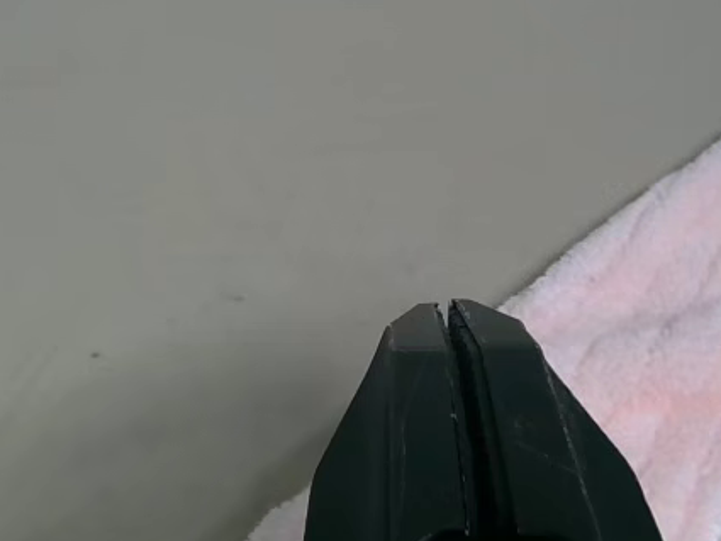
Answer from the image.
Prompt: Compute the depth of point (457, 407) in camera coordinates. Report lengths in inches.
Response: About 2.9 in.

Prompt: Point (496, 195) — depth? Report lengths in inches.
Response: About 9.1 in.

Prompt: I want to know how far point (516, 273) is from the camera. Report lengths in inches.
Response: About 8.1 in.

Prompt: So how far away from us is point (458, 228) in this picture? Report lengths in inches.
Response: About 8.7 in.

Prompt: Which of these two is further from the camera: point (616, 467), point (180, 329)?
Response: Point (180, 329).

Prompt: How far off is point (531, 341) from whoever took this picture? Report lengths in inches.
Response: About 3.1 in.

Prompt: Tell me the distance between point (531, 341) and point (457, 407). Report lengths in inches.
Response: About 0.5 in.

